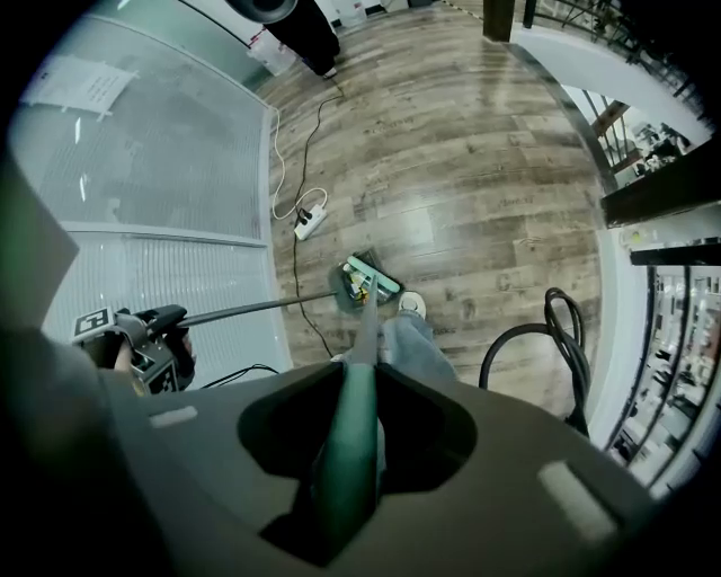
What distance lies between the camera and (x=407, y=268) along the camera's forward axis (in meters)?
0.773

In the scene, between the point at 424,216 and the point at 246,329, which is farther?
the point at 246,329

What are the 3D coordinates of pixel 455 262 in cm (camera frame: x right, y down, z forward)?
(41.4, -9.1, 68.8)

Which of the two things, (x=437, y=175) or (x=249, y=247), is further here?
(x=249, y=247)

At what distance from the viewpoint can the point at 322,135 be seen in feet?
2.951

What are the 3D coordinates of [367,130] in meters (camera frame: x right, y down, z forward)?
(0.043, -0.871, 0.787)

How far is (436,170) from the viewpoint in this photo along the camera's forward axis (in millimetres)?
682

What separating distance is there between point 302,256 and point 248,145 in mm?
993

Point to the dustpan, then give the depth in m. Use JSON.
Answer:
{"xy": [347, 289], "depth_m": 0.863}

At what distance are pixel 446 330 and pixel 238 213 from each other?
1.342m

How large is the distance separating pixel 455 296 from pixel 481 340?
0.241m

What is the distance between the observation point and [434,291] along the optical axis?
2.405ft

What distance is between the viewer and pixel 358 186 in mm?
834

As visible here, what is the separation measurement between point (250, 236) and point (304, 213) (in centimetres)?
41.4

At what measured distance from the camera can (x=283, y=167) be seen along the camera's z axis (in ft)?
3.409

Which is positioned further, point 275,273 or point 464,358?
point 275,273

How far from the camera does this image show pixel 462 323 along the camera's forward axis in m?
0.691

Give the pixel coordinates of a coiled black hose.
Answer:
(554, 338)

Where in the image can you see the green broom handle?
(349, 451)

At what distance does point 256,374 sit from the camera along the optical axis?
86.5cm
